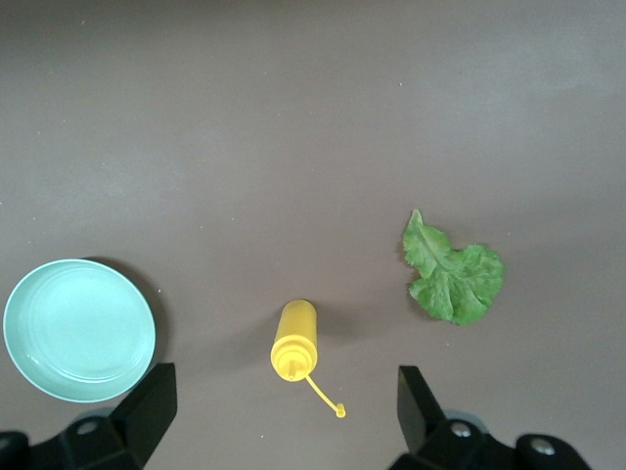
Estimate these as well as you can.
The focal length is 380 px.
The side-to-side move that centers the gripper on the lettuce is 0.200m right.
Counting only the direction the gripper points, the lettuce is ahead of the jaw tips by 0.342m.
